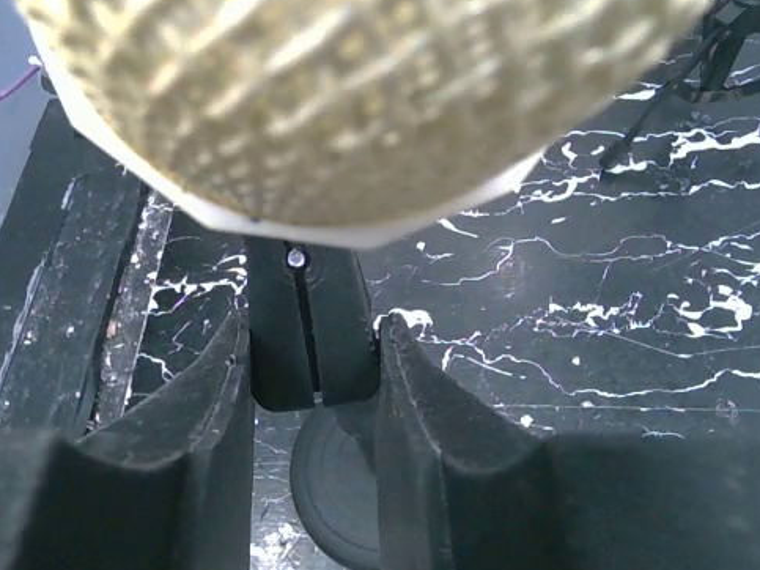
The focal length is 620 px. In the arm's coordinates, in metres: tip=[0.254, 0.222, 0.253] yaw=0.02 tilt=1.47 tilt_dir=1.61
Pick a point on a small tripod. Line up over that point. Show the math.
Small tripod: pixel (754, 5)
Going straight down, the gripper lands at: (320, 329)
Offset right in the picture ≈ 0.238 m
Offset up in the picture ≈ 0.256 m
Picture right, in the arm's axes = (cos(yaw), sin(yaw)) = (cos(0.02), sin(0.02)) = (1.000, 0.020)
Picture up, in the arm's axes = (-sin(yaw), cos(yaw)) = (-0.020, 1.000)
Move = offset right × picture right + offset up × picture up = 0.238 × (1.000, 0.020) + 0.256 × (-0.020, 1.000) = (0.233, 0.261) m
New position = tip + move = (0.254, 0.222) + (0.233, 0.261) = (0.487, 0.483) m
Length of the move = √(0.233² + 0.261²) = 0.350 m
Already lined up (within 0.02 m)? 0.350 ≥ 0.02, so no
